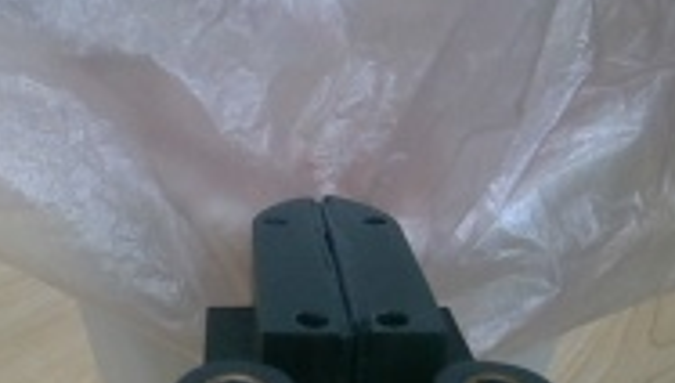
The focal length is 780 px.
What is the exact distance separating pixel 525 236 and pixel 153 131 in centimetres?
6.7

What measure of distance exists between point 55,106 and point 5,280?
226mm

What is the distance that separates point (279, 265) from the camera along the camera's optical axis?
0.092m

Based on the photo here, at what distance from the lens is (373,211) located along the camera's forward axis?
11.3 cm

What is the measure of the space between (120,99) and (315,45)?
0.039 metres

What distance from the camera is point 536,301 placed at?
142mm

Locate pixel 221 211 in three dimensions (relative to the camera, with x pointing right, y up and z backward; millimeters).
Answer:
(-19, -3, -128)

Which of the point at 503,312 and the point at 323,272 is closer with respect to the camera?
the point at 323,272

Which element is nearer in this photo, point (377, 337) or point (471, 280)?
point (377, 337)

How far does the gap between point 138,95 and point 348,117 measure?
0.122 ft

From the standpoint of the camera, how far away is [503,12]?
160mm

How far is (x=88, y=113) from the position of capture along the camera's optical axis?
0.420ft

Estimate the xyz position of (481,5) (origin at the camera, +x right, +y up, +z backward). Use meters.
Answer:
(0.028, 0.036, -0.160)

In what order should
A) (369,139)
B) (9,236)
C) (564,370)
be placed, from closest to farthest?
1. (9,236)
2. (369,139)
3. (564,370)

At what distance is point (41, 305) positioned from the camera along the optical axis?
31.3 centimetres

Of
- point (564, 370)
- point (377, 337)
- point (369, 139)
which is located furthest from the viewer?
point (564, 370)

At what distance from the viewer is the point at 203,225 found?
0.126 meters

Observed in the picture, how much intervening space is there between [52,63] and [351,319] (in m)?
0.079

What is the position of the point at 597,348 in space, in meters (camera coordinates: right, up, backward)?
(0.098, -0.061, -0.313)

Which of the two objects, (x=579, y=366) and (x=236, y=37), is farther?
(x=579, y=366)

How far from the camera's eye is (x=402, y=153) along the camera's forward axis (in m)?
0.141

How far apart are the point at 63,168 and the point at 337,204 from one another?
45mm

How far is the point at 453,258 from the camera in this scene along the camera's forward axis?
0.134 meters
